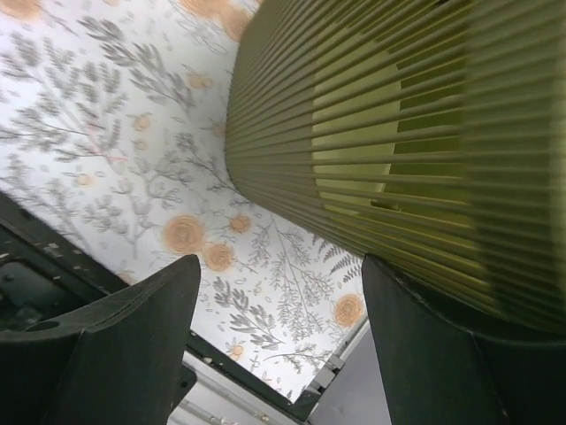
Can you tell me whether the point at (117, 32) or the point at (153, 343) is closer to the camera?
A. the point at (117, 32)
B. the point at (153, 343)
B. the point at (153, 343)
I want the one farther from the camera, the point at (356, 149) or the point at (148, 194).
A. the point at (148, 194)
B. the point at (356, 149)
A. the point at (148, 194)
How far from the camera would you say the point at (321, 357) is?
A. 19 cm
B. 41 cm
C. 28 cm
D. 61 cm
B. 41 cm
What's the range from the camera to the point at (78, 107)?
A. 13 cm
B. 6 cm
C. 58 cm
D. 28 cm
D. 28 cm
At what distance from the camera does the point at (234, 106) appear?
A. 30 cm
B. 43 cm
A. 30 cm
